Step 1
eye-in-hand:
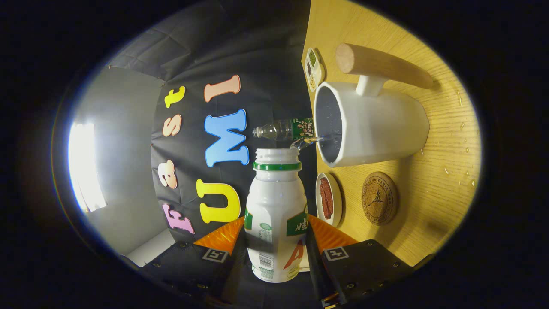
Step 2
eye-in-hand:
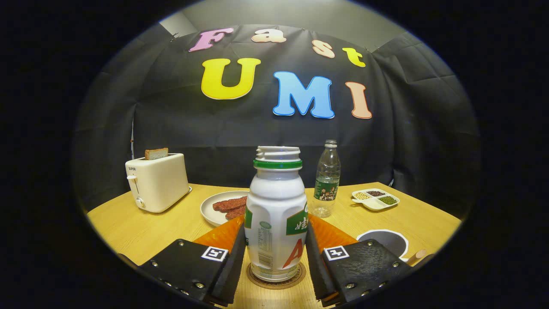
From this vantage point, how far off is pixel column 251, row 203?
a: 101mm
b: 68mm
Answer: a
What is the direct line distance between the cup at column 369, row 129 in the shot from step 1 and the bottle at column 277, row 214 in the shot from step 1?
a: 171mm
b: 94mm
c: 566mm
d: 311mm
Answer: b
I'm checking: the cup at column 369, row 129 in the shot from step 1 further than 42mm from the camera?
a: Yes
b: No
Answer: a
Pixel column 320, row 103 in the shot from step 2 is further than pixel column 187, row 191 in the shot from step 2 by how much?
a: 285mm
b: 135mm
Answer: a
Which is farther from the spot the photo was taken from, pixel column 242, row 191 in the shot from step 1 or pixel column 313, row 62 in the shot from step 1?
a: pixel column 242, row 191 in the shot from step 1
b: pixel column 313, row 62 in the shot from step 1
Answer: a
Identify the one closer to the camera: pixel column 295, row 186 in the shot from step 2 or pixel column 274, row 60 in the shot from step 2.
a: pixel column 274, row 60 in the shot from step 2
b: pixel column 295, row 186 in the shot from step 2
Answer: b
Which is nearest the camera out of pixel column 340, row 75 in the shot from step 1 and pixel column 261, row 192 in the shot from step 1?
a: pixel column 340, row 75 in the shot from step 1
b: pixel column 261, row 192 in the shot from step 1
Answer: b
